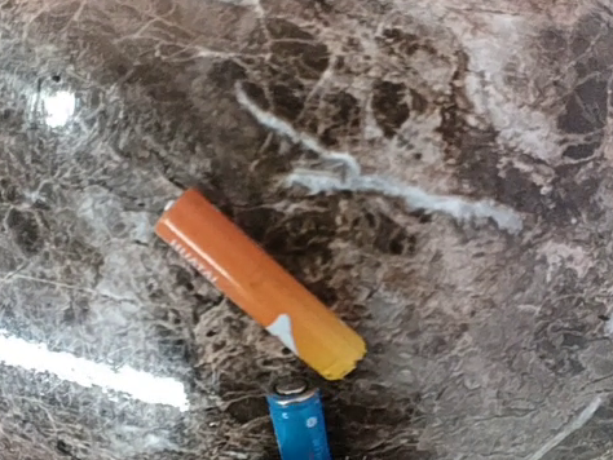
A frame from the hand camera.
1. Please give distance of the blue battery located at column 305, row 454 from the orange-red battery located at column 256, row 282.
0.04 m
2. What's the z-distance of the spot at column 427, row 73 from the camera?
0.08 m
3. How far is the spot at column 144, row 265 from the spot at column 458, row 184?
0.06 m
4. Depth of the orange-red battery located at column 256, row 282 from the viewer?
0.07 m
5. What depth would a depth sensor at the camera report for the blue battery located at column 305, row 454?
0.08 m
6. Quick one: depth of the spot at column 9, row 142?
0.08 m
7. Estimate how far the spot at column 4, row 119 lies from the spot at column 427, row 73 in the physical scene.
0.09 m
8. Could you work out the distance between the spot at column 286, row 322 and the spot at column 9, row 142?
0.07 m
